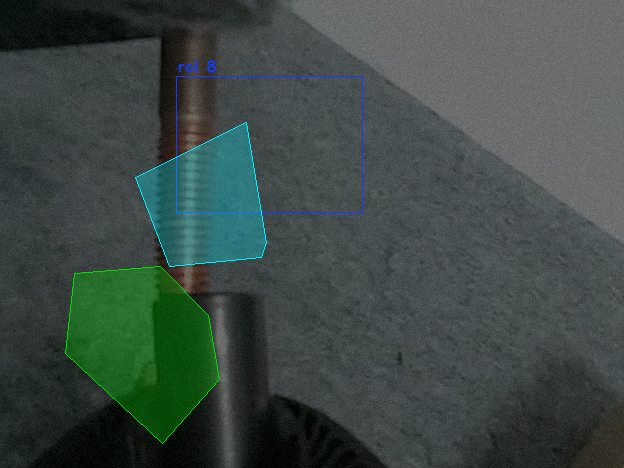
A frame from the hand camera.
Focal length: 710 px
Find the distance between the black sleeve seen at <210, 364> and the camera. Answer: 11.5 centimetres
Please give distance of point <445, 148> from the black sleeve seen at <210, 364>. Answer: 34.7 centimetres
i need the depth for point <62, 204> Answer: 27.0 centimetres
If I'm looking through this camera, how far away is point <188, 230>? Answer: 11.9 centimetres
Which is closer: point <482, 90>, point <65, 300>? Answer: point <65, 300>
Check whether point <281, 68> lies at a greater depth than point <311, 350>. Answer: yes
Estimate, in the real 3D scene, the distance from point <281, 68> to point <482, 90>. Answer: 12.8 centimetres
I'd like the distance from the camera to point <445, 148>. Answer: 44.1 centimetres
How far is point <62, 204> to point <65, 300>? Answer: 4.9 centimetres
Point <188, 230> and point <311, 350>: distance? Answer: 15.9 centimetres
